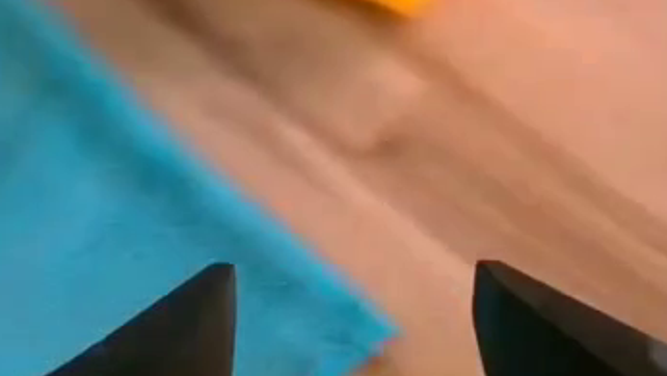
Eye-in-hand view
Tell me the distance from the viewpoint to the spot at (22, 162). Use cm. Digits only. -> 26.1
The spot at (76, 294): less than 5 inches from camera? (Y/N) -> N
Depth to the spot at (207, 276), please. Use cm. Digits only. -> 9.8
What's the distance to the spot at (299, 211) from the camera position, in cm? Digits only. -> 23.7
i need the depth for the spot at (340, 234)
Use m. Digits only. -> 0.233
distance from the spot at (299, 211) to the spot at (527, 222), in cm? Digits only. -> 8.2
